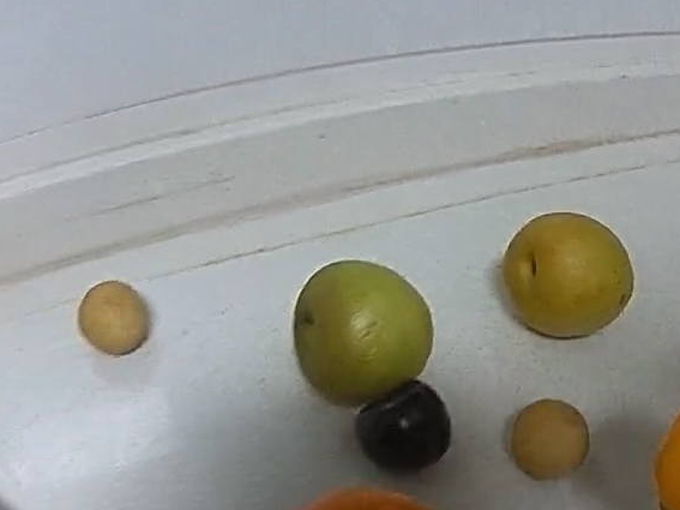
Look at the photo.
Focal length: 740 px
**Reading the objects left to right like words in a sentence, does the green pear near <362, 331> come after or before the yellow pear near <564, 273>?
A: before B: after**
A

**If the camera wanted to lean toward the yellow pear near <564, 273>, which way would it lean, left or right?
A: right B: left**
A

